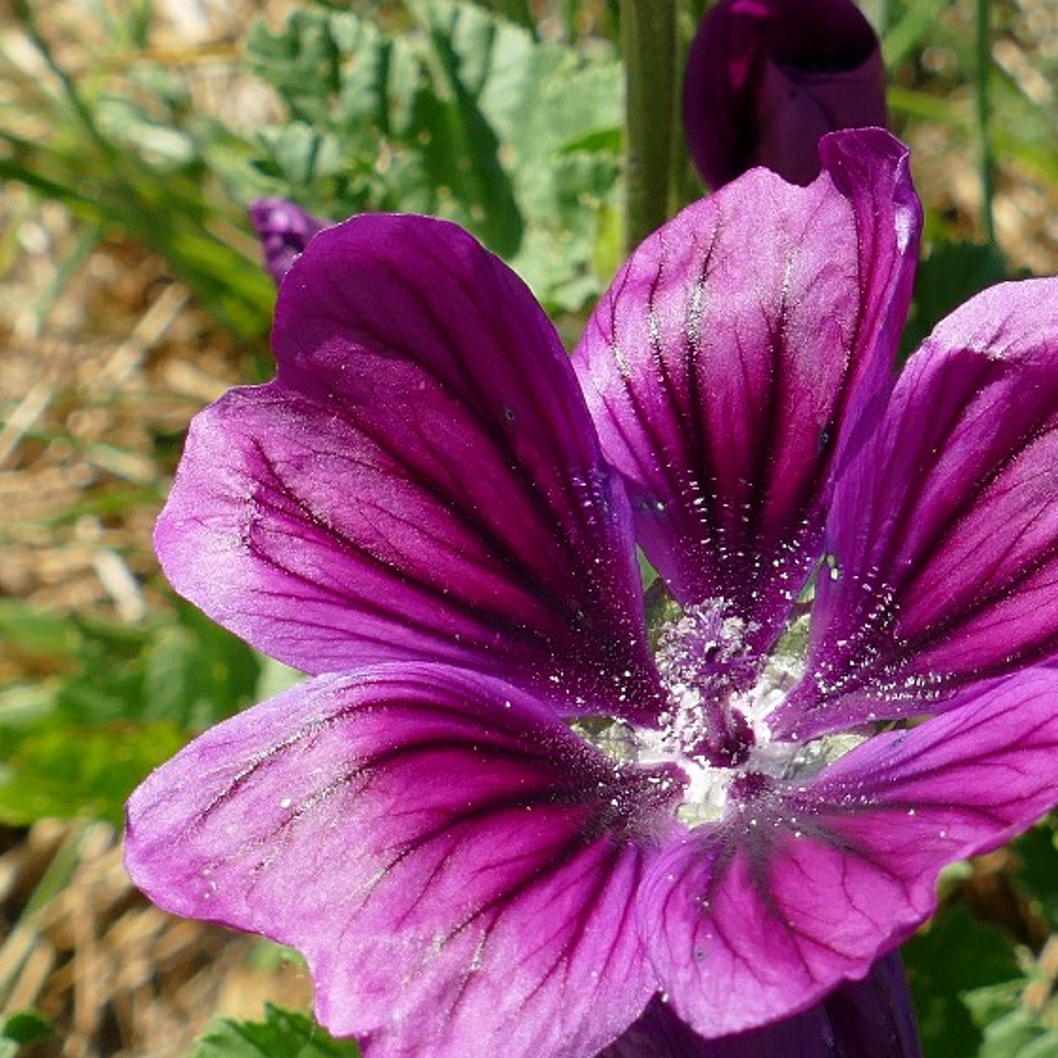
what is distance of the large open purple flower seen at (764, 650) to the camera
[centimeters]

Around 18.9 centimeters

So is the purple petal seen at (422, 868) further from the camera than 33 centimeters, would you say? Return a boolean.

False

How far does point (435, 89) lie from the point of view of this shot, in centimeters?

Around 25.3 centimeters

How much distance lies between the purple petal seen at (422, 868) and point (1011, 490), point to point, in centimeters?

Around 3.4 centimeters

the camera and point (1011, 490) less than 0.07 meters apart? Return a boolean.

False

